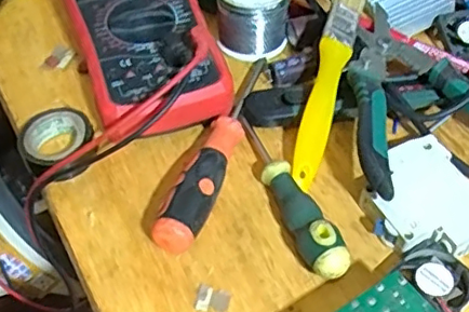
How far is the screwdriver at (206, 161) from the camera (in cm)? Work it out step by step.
Edge pixels: (265, 60), (161, 248)
Real span across the view ~ 13.6 cm
Span in the image = sqrt((265 - 161)**2 + (248 - 60)**2) = 215 px
Focal length ~ 630 px
Distance = focal length * real span / span in the image = 630 * 13.6 / 215 = 39.9 cm
